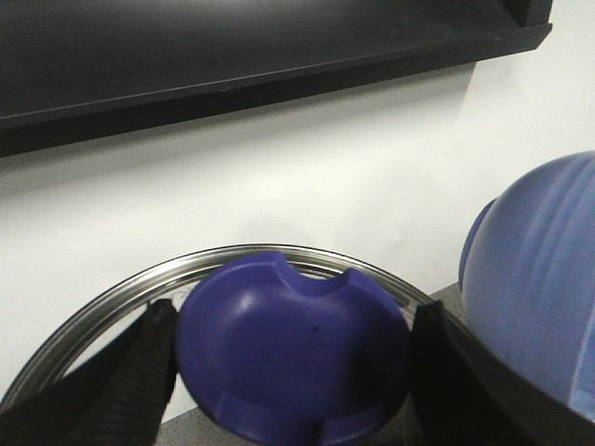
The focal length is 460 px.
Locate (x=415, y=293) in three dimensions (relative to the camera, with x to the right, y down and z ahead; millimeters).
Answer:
(53, 40, 209)

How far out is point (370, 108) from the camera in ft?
1.470

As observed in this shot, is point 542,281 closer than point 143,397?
No

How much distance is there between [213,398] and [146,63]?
23.3 cm

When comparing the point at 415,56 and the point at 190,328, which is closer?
the point at 190,328

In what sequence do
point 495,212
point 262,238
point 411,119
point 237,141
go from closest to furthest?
point 495,212
point 237,141
point 262,238
point 411,119

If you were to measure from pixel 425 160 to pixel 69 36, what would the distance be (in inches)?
14.55

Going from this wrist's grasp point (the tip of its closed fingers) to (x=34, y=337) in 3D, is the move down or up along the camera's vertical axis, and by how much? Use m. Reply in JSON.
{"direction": "down", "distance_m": 0.070}

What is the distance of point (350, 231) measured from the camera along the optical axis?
49.0 cm

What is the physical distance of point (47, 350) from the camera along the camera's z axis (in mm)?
167

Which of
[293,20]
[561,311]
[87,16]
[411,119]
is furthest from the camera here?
[411,119]

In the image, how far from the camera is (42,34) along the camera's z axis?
0.858 ft

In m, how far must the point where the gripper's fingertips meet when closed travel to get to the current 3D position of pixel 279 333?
0.014

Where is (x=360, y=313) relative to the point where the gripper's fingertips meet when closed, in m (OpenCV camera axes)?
(0.018, -0.002, 0.015)

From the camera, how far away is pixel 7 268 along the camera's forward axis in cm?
32.9

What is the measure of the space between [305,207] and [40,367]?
0.305 metres

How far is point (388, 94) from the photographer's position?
0.454 meters

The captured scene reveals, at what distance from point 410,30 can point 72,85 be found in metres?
0.252

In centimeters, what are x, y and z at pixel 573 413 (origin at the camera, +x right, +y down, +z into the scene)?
(4.2, 3.2, 7.1)

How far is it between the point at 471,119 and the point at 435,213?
116mm

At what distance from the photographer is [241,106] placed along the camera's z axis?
0.323m

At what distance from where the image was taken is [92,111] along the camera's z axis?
0.889 ft

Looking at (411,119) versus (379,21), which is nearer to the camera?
(379,21)

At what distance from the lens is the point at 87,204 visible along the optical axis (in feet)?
1.125

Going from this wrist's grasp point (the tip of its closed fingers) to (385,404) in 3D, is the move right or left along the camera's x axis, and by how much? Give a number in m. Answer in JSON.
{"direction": "right", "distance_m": 0.021}

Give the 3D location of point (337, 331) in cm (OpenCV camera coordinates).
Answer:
(1.1, 3.6, 13.0)

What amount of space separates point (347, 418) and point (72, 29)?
0.263 meters
